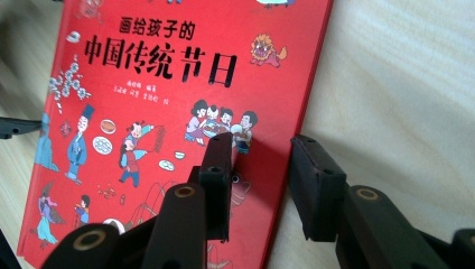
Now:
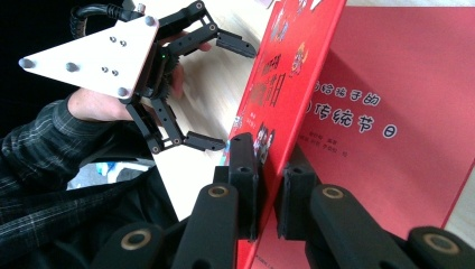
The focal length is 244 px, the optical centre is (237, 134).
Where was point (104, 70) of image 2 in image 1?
out of view
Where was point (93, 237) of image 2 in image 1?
out of view
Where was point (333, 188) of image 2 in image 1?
on the gripper
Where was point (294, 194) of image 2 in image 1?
on the gripper
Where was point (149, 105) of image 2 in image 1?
out of view
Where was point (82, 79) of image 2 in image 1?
out of view
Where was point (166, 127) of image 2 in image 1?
out of view
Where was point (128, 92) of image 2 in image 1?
out of view
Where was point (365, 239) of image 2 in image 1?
on the gripper
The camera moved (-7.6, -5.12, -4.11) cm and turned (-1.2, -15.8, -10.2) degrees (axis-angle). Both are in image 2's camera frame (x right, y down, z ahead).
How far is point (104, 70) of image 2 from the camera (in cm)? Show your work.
Same point in image 1: out of view, so can't triangulate
Depth ≈ 17.5 cm
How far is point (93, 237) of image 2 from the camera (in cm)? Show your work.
Same point in image 1: out of view, so can't triangulate
Depth ≈ 37.3 cm
